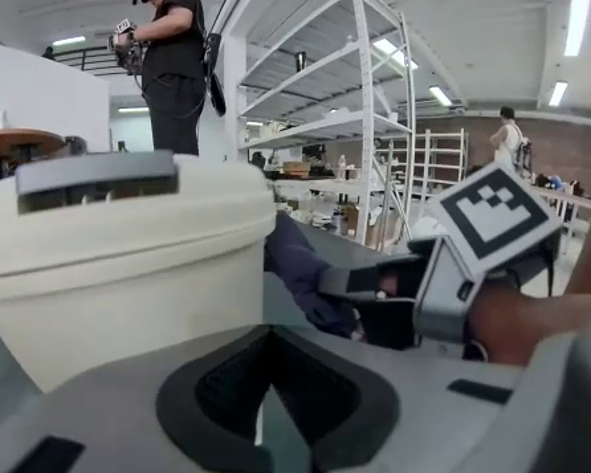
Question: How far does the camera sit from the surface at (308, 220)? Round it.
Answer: 6 feet.

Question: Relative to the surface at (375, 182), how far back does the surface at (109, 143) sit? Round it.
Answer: 3 feet.

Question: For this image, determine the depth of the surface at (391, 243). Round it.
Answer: 5 feet.

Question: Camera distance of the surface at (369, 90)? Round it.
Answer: 3 feet.

